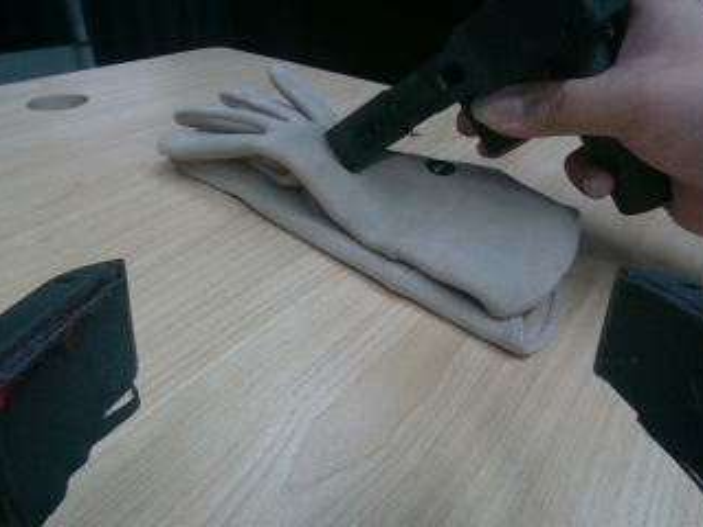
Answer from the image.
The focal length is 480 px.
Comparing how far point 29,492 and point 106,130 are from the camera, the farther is point 106,130.
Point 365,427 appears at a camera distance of 154 millimetres.
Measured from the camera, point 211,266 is 218 millimetres away.
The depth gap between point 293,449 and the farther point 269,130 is 111 millimetres.
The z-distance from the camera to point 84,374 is 70 millimetres.
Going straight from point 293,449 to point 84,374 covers 88 millimetres.
